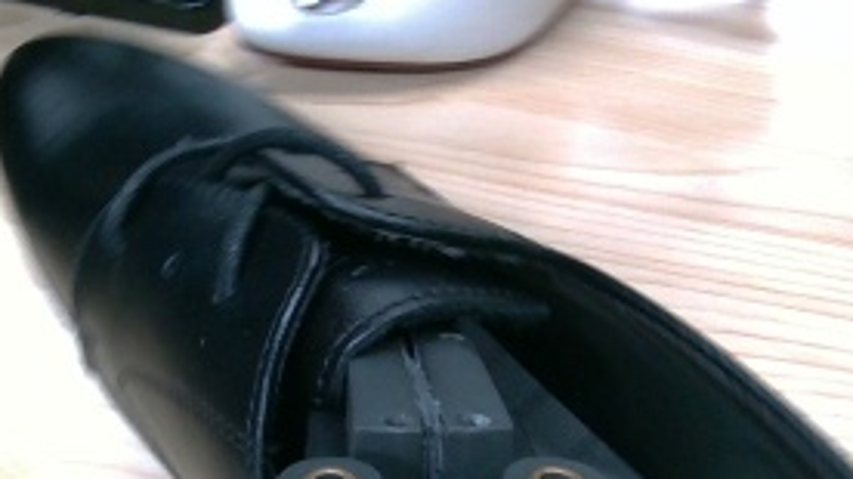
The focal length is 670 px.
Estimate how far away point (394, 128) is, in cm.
23.2
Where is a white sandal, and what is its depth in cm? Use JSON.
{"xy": [406, 7], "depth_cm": 21.3}
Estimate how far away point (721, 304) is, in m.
0.190
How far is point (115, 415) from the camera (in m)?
0.202
